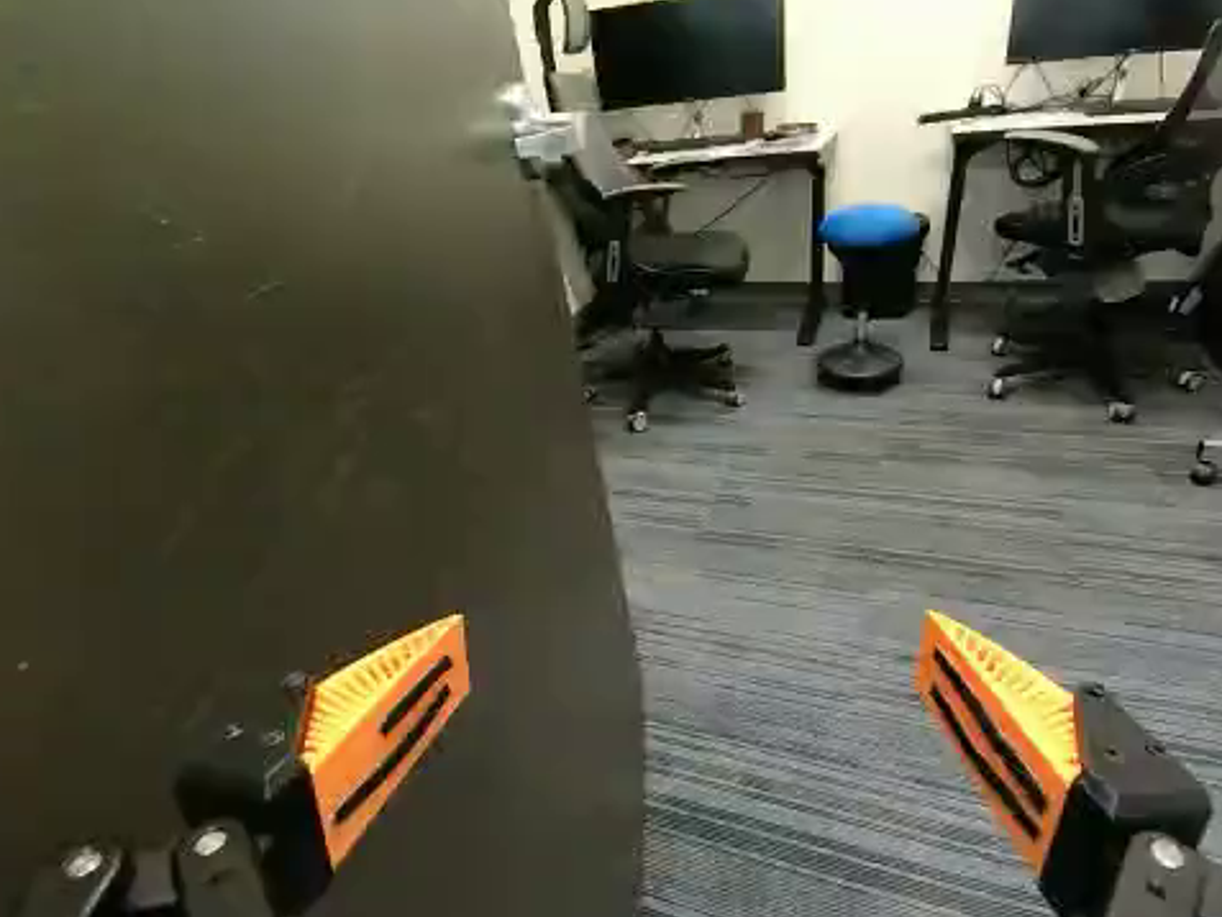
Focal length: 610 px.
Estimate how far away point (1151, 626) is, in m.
1.24
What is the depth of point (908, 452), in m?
1.87
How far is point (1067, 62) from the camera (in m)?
2.23
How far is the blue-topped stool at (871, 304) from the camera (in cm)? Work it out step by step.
Actual size ≈ 61.8 cm
Edge pixels: (870, 390), (874, 203)
Apparent size = √((874 - 870)² + (390 - 203)²) = 187 px
Distance from the camera = focal length · actual size / apparent size = 610 · 61.8 / 187 = 201.6 cm
